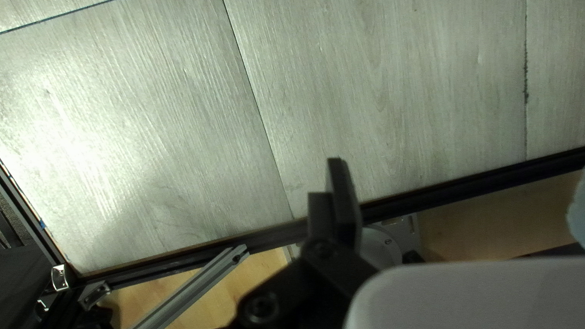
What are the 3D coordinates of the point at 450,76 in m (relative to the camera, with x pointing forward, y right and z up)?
(0.449, 0.177, 0.100)

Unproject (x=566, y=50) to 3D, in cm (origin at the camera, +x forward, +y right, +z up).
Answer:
(44.4, 30.6, 12.7)

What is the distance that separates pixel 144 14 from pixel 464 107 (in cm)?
36.5

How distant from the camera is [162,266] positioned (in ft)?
1.723

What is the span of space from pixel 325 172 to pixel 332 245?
38.7 cm

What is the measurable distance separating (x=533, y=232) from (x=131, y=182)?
1.784ft

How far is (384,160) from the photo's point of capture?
0.492m

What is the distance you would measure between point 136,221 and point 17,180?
0.463 feet

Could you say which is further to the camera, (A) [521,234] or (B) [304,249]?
(A) [521,234]

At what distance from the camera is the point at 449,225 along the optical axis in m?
0.542

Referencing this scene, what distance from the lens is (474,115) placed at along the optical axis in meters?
0.472

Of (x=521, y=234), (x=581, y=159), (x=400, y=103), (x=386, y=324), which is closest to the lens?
(x=386, y=324)

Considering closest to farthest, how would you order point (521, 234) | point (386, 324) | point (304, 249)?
point (386, 324), point (304, 249), point (521, 234)

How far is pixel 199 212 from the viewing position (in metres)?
0.511

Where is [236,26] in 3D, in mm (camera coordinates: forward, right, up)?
(415, -58, 142)

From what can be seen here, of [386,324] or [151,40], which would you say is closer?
[386,324]

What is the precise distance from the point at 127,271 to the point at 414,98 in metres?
0.427

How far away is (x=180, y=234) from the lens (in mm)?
525

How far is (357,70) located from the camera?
44.1 cm

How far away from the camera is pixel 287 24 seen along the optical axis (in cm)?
41.6

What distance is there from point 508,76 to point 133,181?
1.495 feet

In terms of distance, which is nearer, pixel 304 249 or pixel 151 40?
pixel 304 249

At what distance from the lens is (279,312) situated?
0.096m
